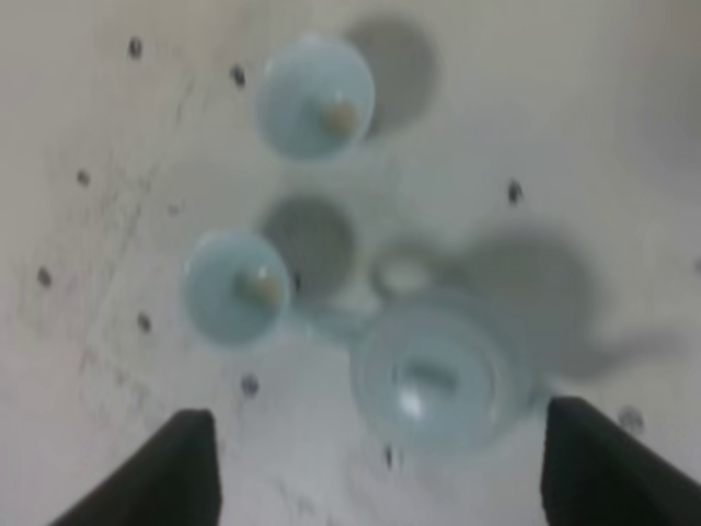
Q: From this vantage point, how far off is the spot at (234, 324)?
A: 0.312 meters
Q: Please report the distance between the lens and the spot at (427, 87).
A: 0.306 meters
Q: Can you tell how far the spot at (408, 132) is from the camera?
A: 0.309 meters
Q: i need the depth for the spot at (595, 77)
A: 0.283 meters
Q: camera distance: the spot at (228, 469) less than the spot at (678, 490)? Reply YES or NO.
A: NO
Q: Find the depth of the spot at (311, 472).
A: 0.330 meters
